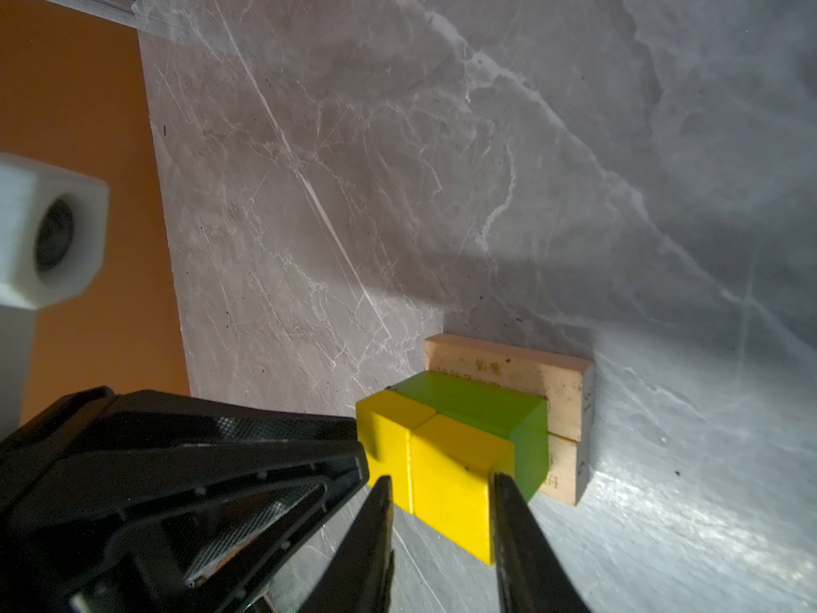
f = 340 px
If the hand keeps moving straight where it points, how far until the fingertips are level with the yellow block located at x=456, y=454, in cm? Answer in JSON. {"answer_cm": 1.0}
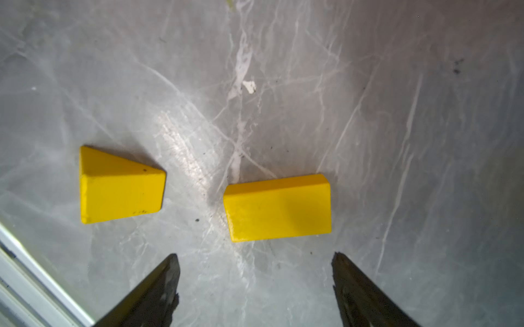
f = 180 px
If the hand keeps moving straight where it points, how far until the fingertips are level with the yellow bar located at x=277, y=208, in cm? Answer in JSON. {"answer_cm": 2.1}
